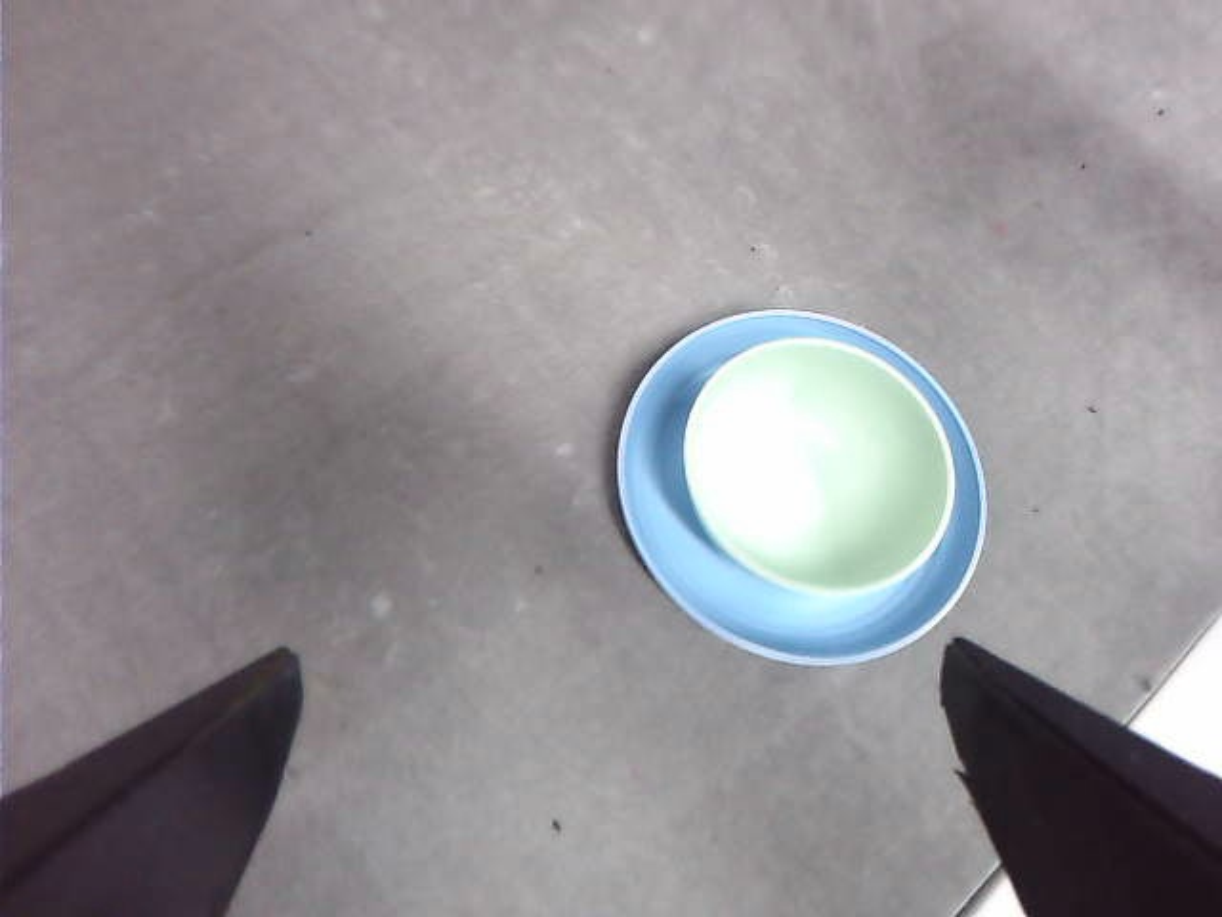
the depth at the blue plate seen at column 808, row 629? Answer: 44.8 centimeters.
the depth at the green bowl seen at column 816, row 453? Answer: 49.3 centimeters.
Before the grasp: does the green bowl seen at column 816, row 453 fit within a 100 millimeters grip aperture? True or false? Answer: False.
